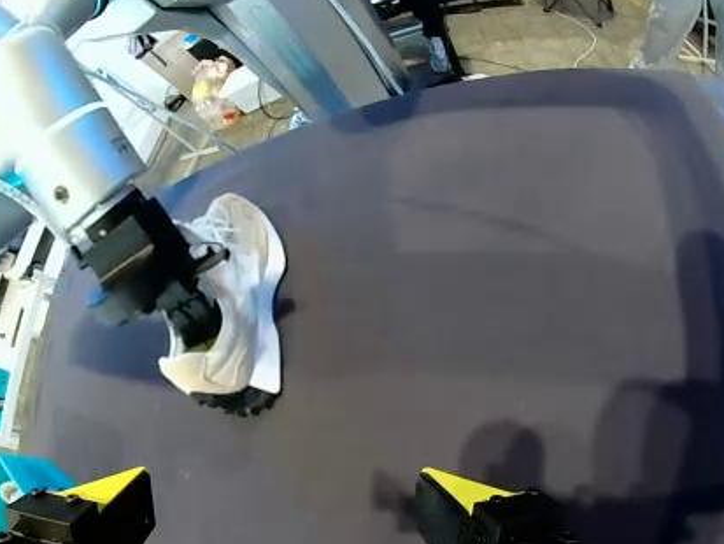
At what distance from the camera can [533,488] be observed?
23.7cm

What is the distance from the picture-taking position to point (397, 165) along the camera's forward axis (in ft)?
1.461

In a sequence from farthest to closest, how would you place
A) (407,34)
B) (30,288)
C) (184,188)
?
(407,34) > (30,288) > (184,188)

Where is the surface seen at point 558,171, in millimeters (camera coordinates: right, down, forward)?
(216, -115, 353)

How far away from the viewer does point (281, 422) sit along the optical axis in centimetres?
35.3

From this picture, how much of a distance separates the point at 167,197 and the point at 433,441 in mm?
681

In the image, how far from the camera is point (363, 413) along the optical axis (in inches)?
12.77

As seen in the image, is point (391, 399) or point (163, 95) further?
point (163, 95)

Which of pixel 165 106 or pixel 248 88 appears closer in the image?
pixel 248 88

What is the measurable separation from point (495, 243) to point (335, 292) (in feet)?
0.577

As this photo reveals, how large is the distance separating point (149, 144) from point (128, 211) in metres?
3.291

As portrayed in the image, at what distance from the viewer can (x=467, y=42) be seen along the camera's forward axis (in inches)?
67.82

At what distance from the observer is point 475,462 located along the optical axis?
266 mm

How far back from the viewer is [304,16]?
0.652 metres

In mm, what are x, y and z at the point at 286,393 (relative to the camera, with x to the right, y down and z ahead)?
(-77, 127, 366)

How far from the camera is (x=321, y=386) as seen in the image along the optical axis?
0.354 m

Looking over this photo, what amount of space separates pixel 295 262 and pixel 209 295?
0.127m

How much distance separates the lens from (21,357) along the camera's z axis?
1.019 m

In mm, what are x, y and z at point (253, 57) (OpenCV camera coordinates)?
(-232, -543, 781)

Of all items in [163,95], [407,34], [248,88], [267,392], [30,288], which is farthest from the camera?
[163,95]

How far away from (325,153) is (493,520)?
1.664ft

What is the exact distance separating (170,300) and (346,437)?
0.684 feet
